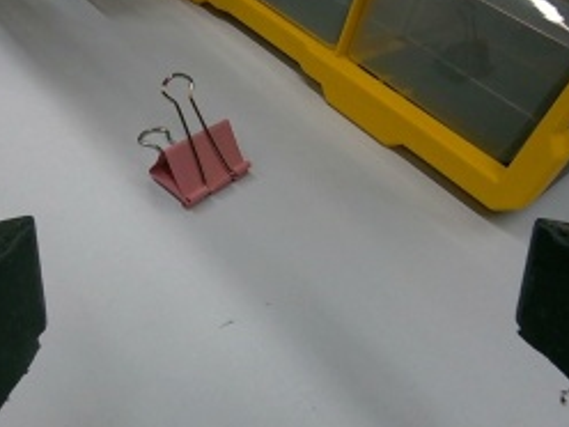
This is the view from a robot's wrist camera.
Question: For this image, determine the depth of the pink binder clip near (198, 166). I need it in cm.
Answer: ~22.4 cm

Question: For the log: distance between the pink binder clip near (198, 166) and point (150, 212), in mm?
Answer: ~31 mm

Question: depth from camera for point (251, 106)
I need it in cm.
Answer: ~29.0 cm

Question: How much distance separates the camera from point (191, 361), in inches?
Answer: ~6.7 in

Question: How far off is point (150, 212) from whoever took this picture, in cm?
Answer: ~21.2 cm

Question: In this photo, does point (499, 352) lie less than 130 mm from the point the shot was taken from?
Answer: no

